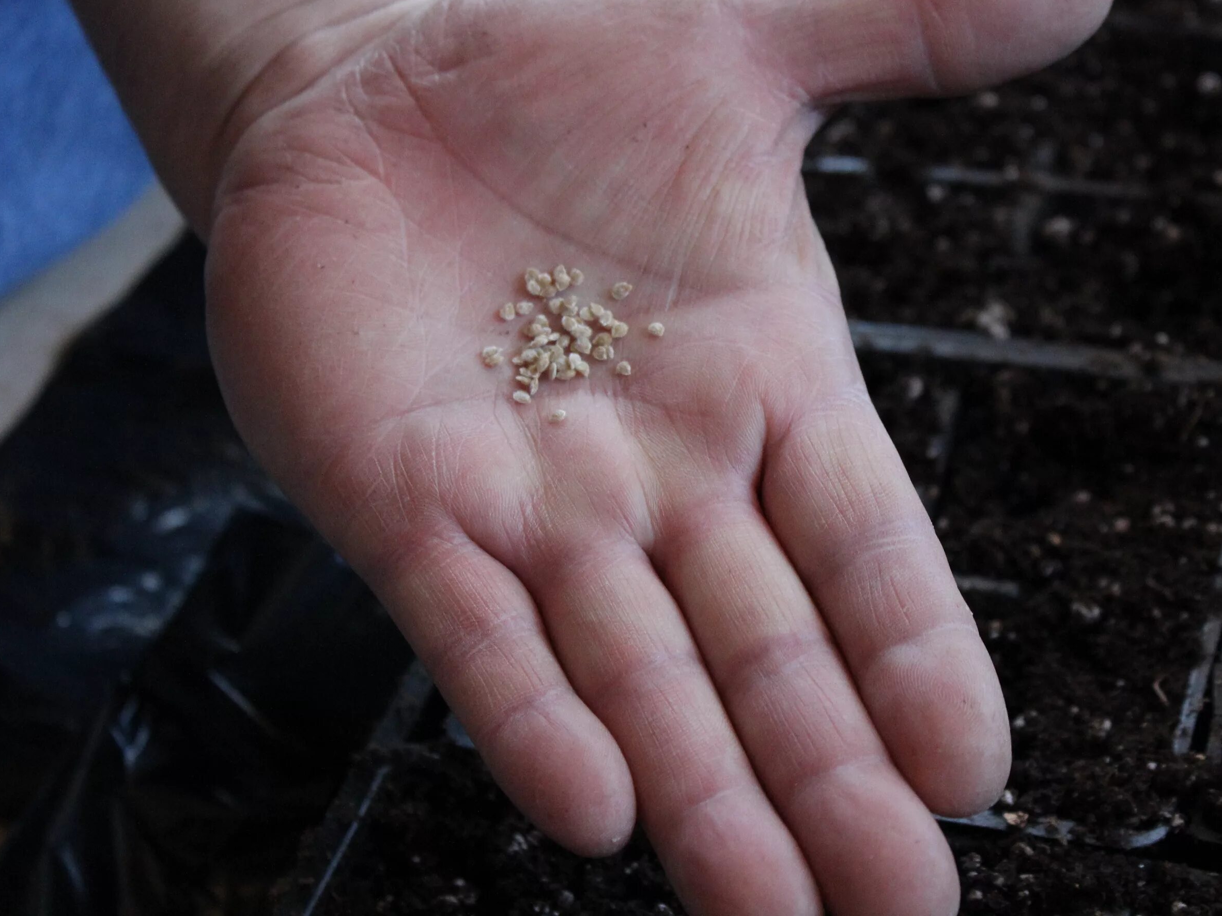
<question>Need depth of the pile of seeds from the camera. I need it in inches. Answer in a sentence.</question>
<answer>The camera sees the pile of seeds at a depth of 12.5in.</answer>
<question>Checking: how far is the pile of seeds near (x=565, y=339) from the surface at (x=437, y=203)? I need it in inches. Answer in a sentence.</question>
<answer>Going straight from the pile of seeds near (x=565, y=339) to the surface at (x=437, y=203) covers 1.4in.</answer>
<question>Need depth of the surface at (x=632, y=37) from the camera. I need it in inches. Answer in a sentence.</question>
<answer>The surface at (x=632, y=37) appears at a camera distance of 12.8in.</answer>
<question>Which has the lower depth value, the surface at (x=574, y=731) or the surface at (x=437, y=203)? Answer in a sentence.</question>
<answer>Comparing the surface at (x=574, y=731) with the surface at (x=437, y=203), the nearer to the camera is the surface at (x=574, y=731).</answer>
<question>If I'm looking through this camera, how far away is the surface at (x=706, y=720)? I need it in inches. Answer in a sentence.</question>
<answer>From the viewpoint of this photo, the surface at (x=706, y=720) is 10.8in away.</answer>
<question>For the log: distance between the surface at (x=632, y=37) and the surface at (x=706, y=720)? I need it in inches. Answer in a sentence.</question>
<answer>The surface at (x=632, y=37) and the surface at (x=706, y=720) are 4.6in apart.</answer>
